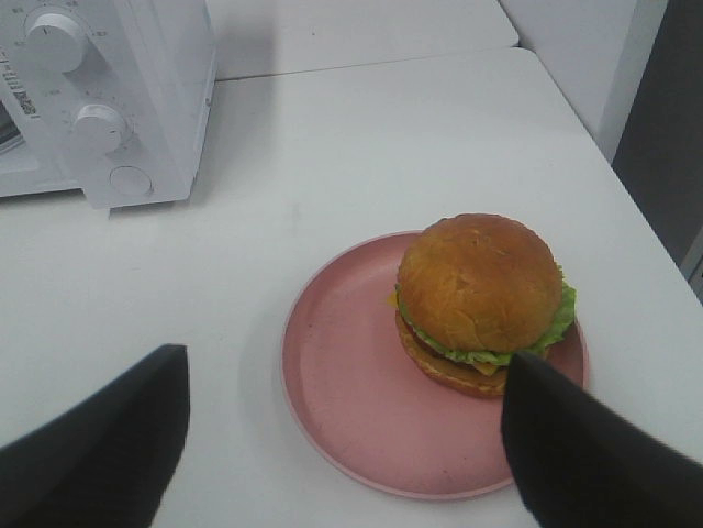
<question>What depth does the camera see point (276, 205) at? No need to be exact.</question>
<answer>~21 inches</answer>
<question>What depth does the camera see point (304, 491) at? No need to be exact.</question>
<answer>~13 inches</answer>
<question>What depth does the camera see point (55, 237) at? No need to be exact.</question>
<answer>~21 inches</answer>
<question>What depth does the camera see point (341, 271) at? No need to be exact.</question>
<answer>~17 inches</answer>
